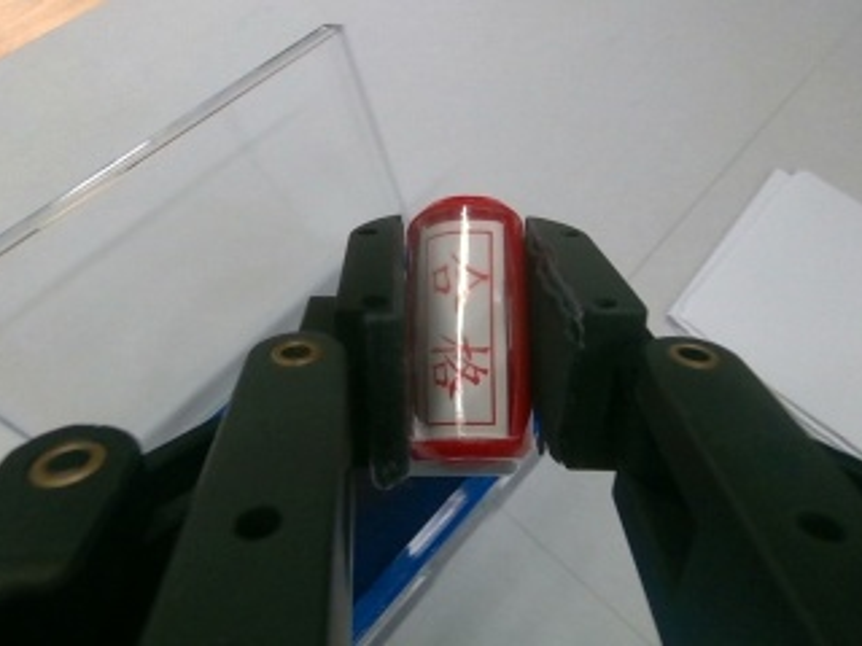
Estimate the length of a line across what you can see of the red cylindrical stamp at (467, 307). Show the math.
Physical size ≈ 4.7 cm
Edges: (464, 197), (472, 458)
Size in the image = √((472 - 464)² + (458 - 197)²) = 261 px
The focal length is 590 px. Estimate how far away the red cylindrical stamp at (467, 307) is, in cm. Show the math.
Depth = focal length · physical size / size in the image = 590 · 4.7 / 261 = 10.6 cm
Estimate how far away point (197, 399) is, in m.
0.212
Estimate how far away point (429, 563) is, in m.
0.177
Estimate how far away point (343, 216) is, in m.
0.248
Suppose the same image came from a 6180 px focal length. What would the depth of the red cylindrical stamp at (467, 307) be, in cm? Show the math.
Depth = focal length · physical size / size in the image = 6180 · 4.7 / 261 = 111.3 cm
